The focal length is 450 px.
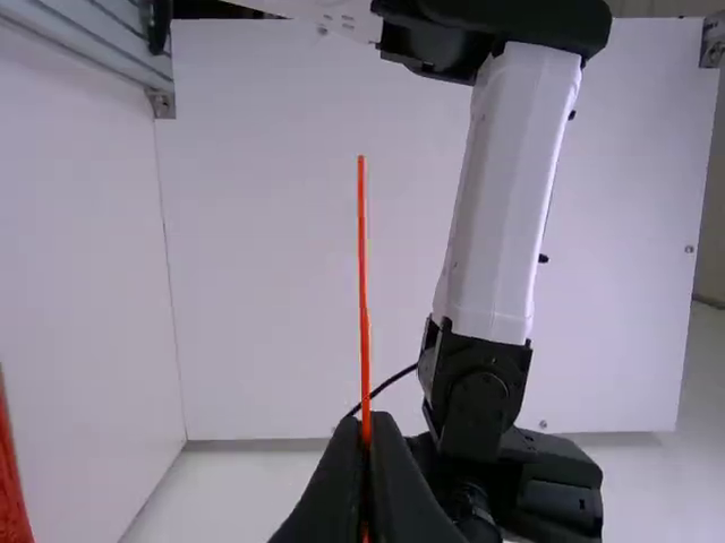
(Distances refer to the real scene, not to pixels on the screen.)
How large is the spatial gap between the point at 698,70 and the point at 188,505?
1.15 m

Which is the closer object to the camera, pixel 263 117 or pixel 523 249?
pixel 523 249

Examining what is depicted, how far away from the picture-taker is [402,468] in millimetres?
68

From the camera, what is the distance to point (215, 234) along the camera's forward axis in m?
0.80

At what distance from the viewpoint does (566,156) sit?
2.558ft

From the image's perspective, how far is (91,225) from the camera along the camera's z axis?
0.57 metres

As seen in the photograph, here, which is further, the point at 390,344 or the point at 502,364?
the point at 390,344

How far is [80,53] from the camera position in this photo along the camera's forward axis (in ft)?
1.71

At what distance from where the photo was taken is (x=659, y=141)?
2.558 ft

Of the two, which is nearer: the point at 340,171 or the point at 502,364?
the point at 502,364

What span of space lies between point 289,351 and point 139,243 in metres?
0.32

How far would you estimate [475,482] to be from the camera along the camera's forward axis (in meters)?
0.28

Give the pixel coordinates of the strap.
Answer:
(363, 294)

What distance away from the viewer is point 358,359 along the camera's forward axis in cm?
85.3

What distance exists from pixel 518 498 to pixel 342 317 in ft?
1.88

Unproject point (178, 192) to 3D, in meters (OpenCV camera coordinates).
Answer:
(-0.327, -0.148, 0.781)

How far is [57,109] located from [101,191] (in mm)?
119

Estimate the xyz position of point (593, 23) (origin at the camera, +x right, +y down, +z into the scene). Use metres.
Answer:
(0.128, -0.142, 0.246)
